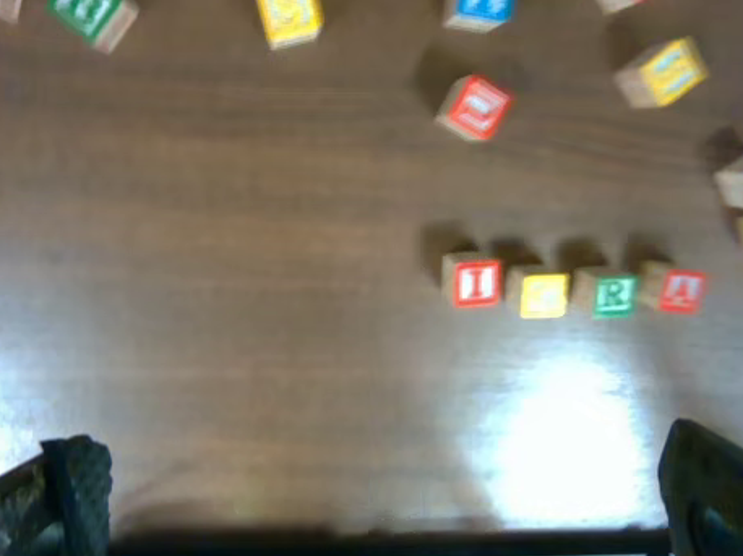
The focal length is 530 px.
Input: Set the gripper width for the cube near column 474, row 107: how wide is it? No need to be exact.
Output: 4 cm.
